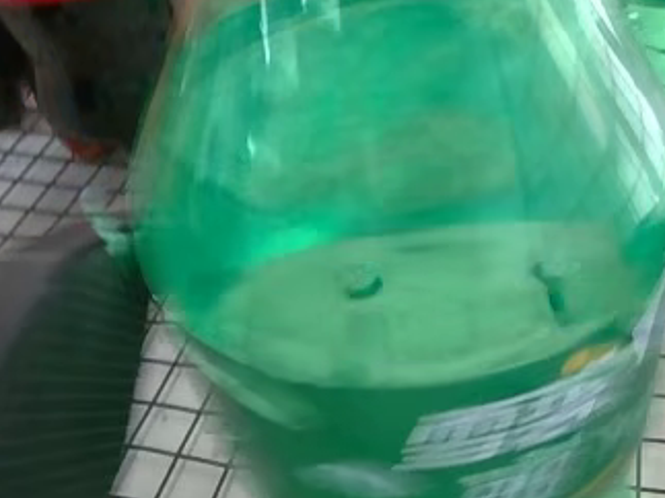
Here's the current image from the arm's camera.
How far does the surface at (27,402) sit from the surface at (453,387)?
3.9 centimeters
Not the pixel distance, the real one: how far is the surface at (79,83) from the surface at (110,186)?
4.2 centimeters
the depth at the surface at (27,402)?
6.8 centimeters
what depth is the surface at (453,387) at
8.1 centimeters
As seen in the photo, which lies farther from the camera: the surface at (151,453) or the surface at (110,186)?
the surface at (110,186)
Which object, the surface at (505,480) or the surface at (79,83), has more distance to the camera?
the surface at (79,83)
